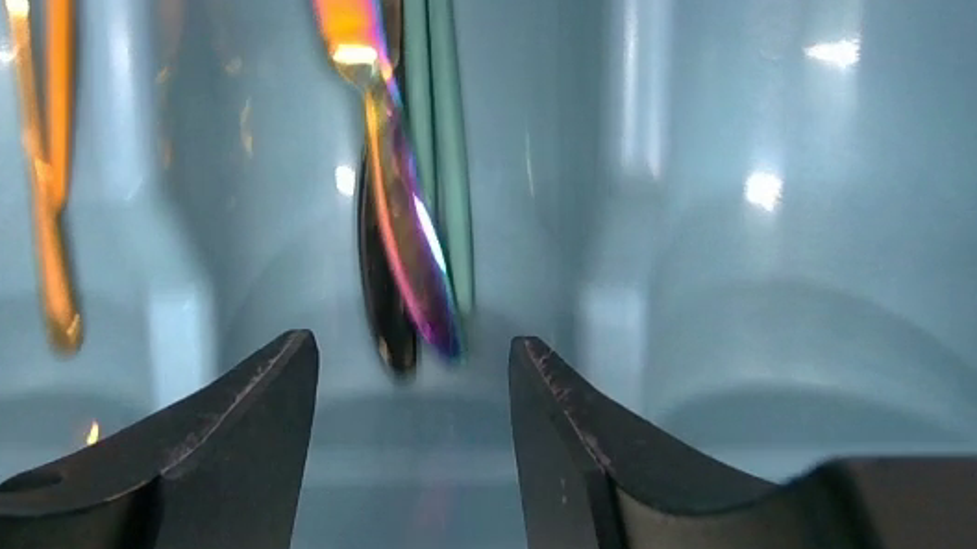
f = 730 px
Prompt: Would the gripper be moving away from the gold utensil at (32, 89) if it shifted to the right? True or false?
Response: True

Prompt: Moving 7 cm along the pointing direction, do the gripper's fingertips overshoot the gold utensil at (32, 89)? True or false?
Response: False

